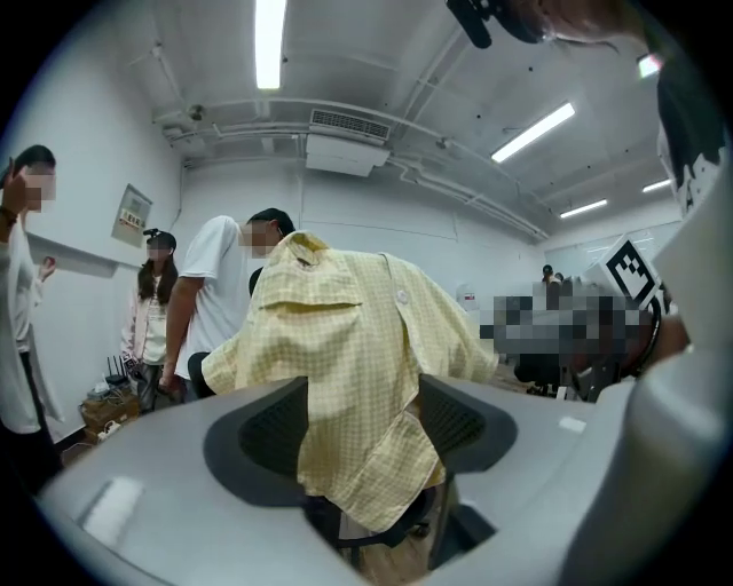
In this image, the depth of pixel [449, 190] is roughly 2.31m.
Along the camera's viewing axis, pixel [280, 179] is 1.99m out.
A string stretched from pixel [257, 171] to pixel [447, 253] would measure 3.21m.
